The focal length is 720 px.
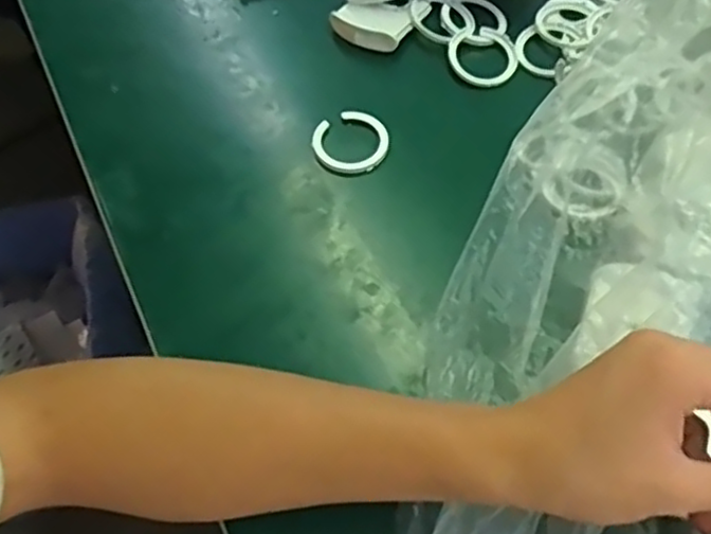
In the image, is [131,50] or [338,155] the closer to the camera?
[338,155]

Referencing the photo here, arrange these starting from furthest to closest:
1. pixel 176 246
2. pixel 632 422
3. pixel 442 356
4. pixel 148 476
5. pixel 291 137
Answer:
pixel 291 137, pixel 176 246, pixel 442 356, pixel 148 476, pixel 632 422

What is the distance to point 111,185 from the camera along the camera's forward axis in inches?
18.48

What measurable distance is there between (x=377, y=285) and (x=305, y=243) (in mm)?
53

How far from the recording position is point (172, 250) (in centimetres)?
44.6

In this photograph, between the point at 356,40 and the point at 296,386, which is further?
the point at 356,40

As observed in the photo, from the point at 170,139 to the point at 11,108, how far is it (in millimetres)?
1254

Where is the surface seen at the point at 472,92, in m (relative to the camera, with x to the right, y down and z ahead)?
(0.086, -0.128, 0.527)

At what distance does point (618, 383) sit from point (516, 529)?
10.2 cm

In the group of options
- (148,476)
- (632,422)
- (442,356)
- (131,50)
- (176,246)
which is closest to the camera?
(632,422)

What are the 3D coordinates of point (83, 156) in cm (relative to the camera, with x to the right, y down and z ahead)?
(-18.4, -7.5, 48.4)

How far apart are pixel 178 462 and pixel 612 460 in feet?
0.62

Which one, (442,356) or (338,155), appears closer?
(442,356)

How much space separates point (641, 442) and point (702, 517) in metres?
0.07

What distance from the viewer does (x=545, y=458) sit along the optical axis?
301mm

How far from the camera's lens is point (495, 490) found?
0.31 m

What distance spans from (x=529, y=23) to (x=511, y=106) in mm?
75

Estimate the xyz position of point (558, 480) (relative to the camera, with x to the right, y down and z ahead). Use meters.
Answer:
(0.083, 0.087, 0.299)

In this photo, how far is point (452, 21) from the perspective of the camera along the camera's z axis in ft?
1.82

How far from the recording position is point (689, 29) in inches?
16.25

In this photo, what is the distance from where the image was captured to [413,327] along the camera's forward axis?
42.4 centimetres

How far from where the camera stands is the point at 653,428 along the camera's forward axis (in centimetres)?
29.1

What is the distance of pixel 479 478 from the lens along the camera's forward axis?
0.31 meters
